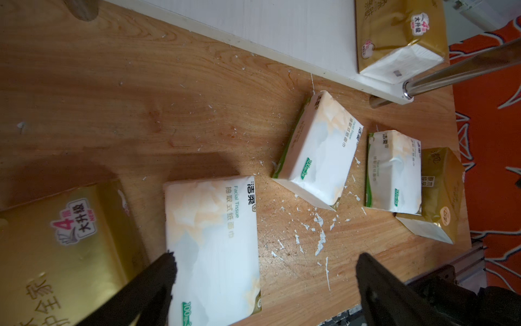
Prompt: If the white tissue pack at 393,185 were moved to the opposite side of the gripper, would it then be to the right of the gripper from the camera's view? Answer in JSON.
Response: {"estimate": "no"}

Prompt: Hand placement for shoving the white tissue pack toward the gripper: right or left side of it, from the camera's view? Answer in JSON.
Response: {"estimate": "right"}

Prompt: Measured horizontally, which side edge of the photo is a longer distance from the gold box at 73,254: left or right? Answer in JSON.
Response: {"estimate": "right"}

